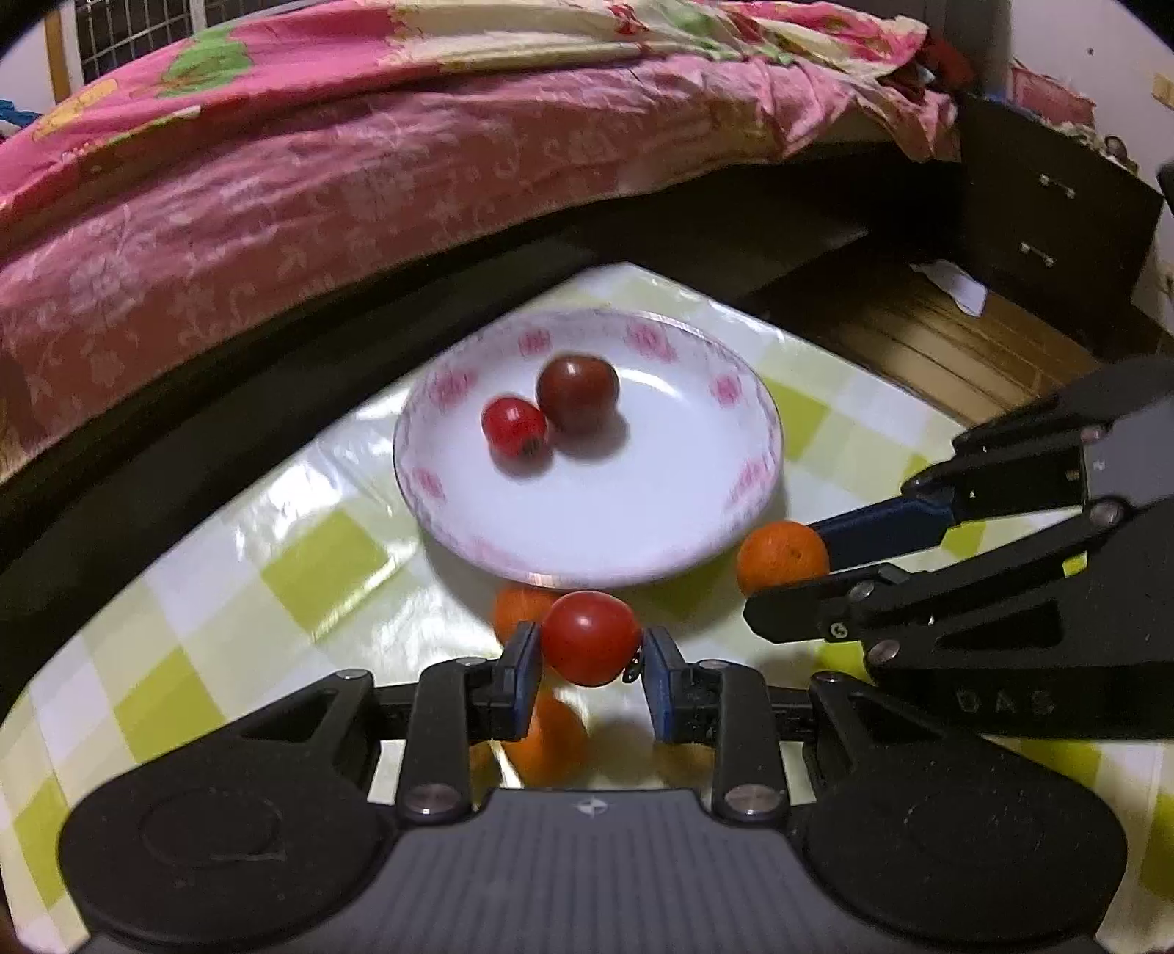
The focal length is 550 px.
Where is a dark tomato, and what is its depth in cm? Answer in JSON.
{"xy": [577, 385], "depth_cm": 25.6}
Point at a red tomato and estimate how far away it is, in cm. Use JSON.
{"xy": [588, 630], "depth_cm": 14.4}
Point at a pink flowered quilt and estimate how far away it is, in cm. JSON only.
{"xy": [254, 166], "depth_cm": 20.8}
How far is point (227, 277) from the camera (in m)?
0.216
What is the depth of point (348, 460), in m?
0.273
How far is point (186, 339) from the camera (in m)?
0.215
